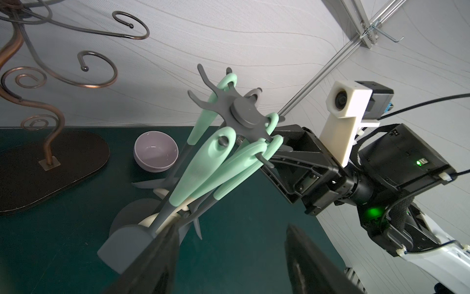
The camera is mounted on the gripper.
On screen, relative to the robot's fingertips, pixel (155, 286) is lower.
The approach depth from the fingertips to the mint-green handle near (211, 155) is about 39mm.
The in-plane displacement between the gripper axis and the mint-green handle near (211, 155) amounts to 15mm left and 27mm up.
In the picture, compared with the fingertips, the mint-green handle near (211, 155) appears higher.
